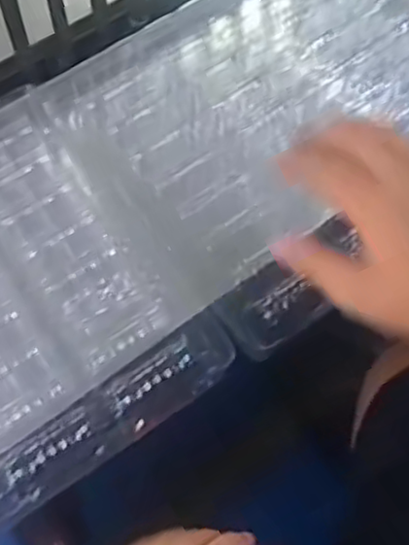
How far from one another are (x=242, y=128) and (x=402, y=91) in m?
0.139

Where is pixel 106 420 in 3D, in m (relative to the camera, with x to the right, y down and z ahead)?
(-0.068, 0.101, 0.483)

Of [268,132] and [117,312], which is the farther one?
[268,132]

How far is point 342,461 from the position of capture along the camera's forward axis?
0.709m

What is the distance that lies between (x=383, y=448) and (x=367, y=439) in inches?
0.65

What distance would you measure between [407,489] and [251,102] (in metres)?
0.394

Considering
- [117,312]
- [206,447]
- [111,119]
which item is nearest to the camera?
[117,312]

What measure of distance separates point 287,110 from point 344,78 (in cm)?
6.6

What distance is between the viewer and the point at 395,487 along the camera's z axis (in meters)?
0.684

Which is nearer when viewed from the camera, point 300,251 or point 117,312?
point 300,251

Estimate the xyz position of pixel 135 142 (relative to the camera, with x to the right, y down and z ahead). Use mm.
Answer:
(-55, -104, 548)

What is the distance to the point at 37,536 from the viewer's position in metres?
1.047

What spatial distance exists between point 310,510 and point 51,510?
1.518 feet

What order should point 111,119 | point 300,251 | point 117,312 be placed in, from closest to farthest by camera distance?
1. point 300,251
2. point 117,312
3. point 111,119

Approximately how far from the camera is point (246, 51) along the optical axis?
22.99 inches

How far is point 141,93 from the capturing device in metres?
0.574

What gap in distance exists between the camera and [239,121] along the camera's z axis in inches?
22.26

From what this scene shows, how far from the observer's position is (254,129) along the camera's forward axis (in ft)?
1.841

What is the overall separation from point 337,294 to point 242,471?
38.1 centimetres

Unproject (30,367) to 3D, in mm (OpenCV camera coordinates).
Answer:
(-122, 66, 489)

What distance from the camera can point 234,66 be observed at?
581 mm

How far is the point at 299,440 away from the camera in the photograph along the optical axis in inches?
28.40
